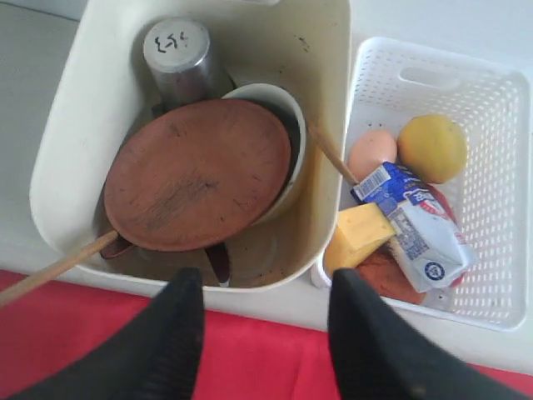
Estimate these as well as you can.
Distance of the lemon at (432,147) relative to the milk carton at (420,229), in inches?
3.1
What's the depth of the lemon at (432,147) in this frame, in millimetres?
351
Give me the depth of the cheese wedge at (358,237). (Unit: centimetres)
30.5
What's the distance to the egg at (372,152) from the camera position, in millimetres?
358
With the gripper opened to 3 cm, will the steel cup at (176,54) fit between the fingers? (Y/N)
N
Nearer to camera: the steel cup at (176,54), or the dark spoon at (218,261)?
dark spoon
